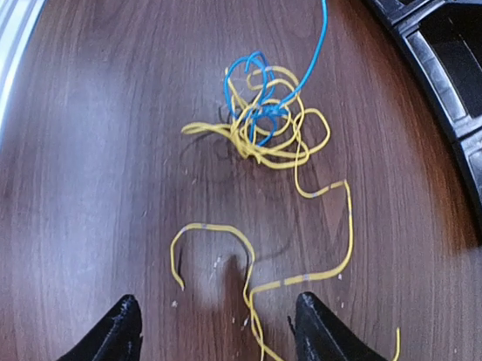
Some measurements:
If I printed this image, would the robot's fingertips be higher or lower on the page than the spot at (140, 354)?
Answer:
higher
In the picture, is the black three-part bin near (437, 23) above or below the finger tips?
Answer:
above
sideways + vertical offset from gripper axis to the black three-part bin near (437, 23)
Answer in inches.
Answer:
8.8 in to the right, then 4.7 in up
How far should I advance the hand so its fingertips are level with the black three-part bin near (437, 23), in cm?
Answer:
19.2 cm
